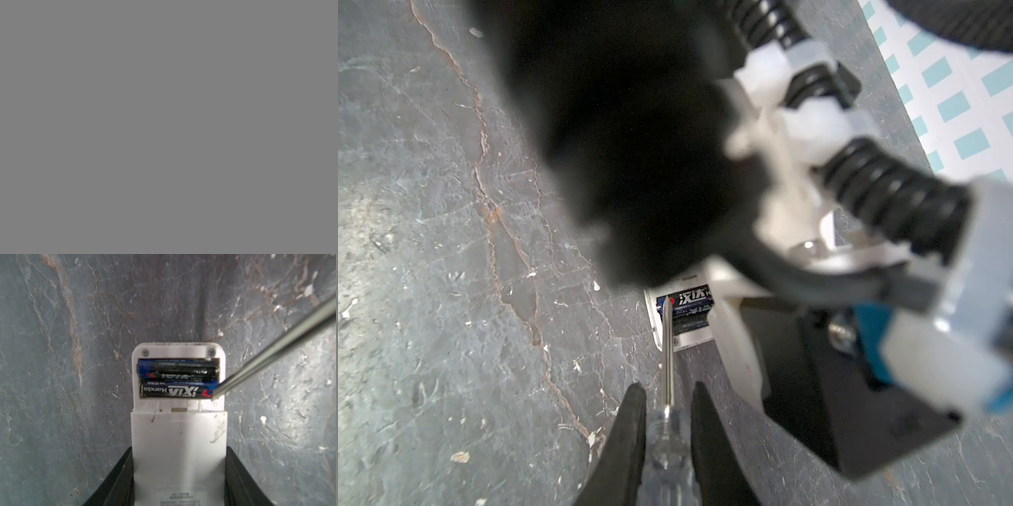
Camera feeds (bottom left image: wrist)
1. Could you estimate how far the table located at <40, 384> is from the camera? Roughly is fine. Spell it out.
fifteen centimetres
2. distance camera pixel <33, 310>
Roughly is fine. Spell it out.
fourteen centimetres
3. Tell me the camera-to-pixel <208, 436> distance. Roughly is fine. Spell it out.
eight centimetres
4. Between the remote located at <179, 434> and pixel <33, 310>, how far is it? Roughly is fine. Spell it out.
seventeen centimetres
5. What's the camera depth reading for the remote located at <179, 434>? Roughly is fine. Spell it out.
eight centimetres
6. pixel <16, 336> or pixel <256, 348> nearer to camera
pixel <256, 348>
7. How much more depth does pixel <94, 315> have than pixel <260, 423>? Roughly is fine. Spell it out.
three centimetres
